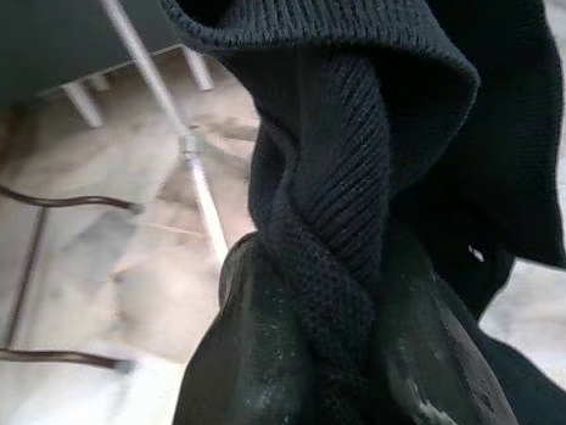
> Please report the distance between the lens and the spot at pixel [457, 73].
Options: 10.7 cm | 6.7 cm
6.7 cm
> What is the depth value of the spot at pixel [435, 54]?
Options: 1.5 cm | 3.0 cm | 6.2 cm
6.2 cm
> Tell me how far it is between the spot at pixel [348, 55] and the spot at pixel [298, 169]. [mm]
16 mm
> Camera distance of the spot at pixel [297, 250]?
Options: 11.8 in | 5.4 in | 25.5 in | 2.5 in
2.5 in
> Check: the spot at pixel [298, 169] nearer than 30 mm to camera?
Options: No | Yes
No
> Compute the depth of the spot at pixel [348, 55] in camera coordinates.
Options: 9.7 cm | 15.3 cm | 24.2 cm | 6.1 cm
6.1 cm
